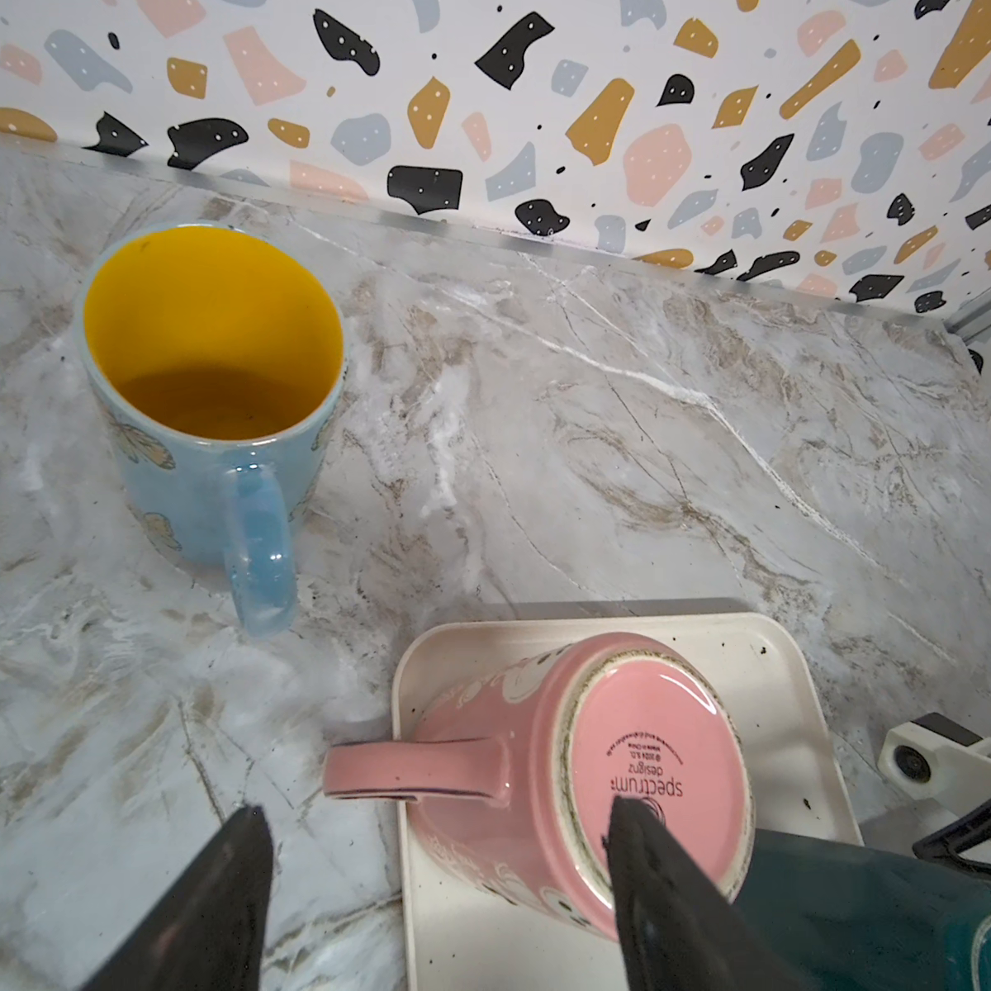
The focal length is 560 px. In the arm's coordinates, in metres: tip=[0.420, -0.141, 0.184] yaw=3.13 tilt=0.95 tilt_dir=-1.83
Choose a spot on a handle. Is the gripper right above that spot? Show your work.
Handle: pixel (259, 566)
Going straight down, the gripper lands at: (309, 821)
Error right in the image: about -0.035 m
Error up in the image: about 0.071 m
Image right, in the arm's axes = (cos(yaw), sin(yaw)) = (cos(3.13), sin(3.13)) = (-1.000, 0.012)
Image up, in the arm's axes = (-sin(yaw), cos(yaw)) = (-0.012, -1.000)
Move = error right * image right + error up * image up = -0.035 * (-1.000, 0.012) + 0.071 * (-0.012, -1.000) = (0.034, -0.071) m
Target = tip + move = (0.420, -0.141) + (0.034, -0.071) = (0.454, -0.212) m
Distance to move = sqrt(0.034^2 + (-0.071)^2) = 0.079 m
Lined up (within 0.02 m)? 0.079 >= 0.02, so no
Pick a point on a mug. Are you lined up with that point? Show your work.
Mug: pixel (210, 339)
Going straight down, the gripper lands at: (309, 821)
Error right in the image: about -0.068 m
Error up in the image: about 0.176 m
Image right, in the arm's axes = (cos(yaw), sin(yaw)) = (cos(3.13), sin(3.13)) = (-1.000, 0.012)
Image up, in the arm's axes = (-sin(yaw), cos(yaw)) = (-0.012, -1.000)
Move = error right * image right + error up * image up = -0.068 * (-1.000, 0.012) + 0.176 * (-0.012, -1.000) = (0.066, -0.177) m
Target = tip + move = (0.420, -0.141) + (0.066, -0.177) = (0.486, -0.318) m
Distance to move = sqrt(0.066^2 + (-0.177)^2) = 0.189 m
Lined up (within 0.02 m)? 0.189 >= 0.02, so no
